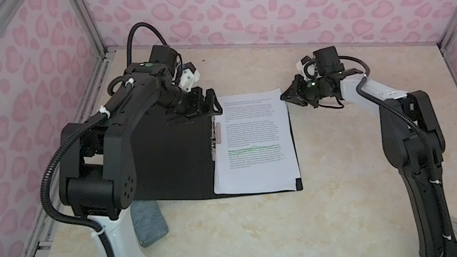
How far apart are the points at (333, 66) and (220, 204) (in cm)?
44.8
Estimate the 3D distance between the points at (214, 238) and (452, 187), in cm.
61.1
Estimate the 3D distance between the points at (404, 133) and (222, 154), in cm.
49.0
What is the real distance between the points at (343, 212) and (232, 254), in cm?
28.4
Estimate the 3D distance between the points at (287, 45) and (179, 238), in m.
0.70
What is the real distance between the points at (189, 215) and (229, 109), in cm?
32.1
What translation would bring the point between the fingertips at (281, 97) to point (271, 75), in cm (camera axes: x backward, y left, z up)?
-8.7, 2.6, 6.8
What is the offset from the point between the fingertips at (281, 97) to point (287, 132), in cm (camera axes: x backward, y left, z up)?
6.6, -1.3, -9.4
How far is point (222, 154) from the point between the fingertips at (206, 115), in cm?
11.9
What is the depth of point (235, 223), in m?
0.86
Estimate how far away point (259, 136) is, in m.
1.00
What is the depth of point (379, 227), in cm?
85.9
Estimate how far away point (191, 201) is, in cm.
88.8
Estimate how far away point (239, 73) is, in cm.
116.6
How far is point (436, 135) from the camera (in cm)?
65.7
